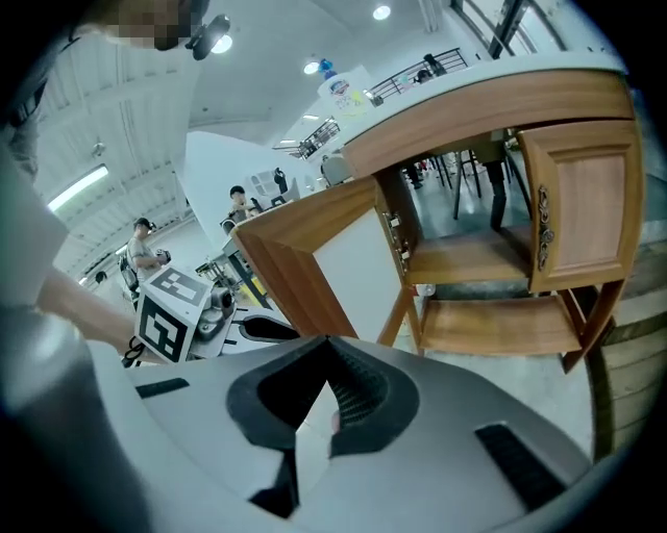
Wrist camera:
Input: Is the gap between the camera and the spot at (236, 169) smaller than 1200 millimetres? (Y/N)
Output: N
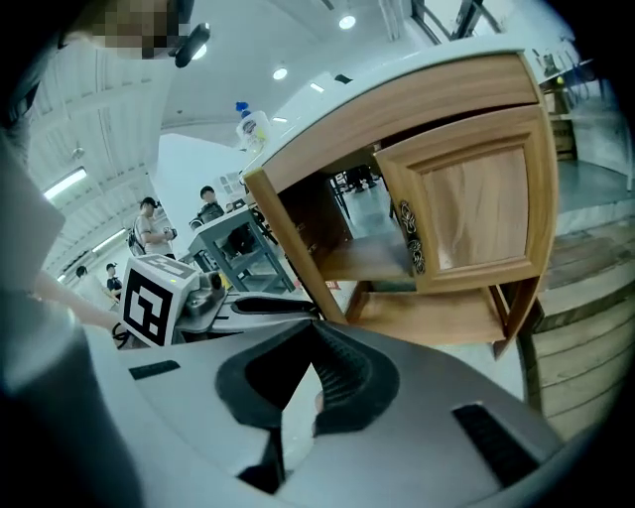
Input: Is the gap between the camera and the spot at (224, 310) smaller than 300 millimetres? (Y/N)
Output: Y
